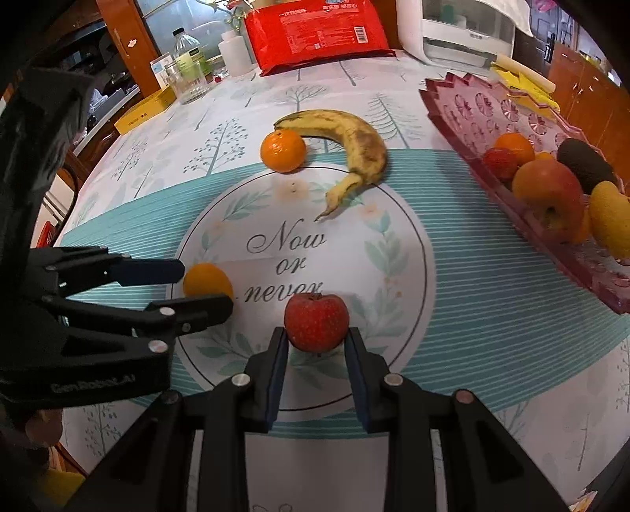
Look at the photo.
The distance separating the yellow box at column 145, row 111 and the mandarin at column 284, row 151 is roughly 55.6 cm.
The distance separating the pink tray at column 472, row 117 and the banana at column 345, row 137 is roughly 14.1 cm.
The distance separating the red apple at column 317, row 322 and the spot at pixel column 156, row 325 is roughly 7.2 cm.
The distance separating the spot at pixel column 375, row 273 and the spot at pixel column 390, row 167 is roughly 10.4 cm.
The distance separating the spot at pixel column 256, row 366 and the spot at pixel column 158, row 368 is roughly 3.9 cm.
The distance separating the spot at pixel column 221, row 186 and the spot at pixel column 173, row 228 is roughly 6.3 cm.
